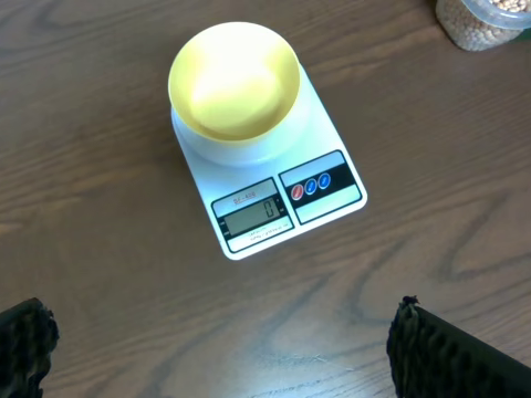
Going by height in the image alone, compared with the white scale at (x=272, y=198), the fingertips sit lower.
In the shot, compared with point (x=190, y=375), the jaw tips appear higher.
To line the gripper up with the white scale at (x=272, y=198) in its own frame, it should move 5 centimetres right and 8 centimetres down.
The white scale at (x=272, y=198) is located 27 centimetres from the end effector's fingertips.
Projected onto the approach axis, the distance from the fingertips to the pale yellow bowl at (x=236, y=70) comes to 31 centimetres.
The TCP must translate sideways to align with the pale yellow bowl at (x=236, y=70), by 1 centimetre right.
